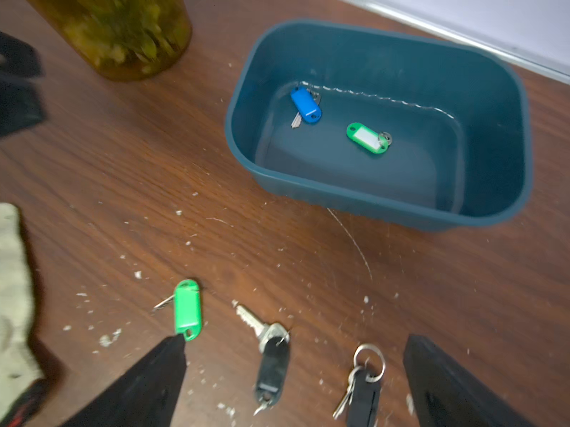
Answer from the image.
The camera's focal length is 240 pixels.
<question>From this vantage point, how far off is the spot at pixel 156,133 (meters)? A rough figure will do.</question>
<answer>0.30 metres</answer>
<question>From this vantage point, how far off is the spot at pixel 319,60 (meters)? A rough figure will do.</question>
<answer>0.26 metres</answer>
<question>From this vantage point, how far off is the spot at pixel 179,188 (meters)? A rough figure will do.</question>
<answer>0.27 metres</answer>
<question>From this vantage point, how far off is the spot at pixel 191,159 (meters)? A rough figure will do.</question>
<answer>0.28 metres</answer>
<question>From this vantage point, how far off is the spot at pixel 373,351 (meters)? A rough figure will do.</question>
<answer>0.21 metres</answer>
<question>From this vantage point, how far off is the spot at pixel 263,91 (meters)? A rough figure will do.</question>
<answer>0.27 metres</answer>
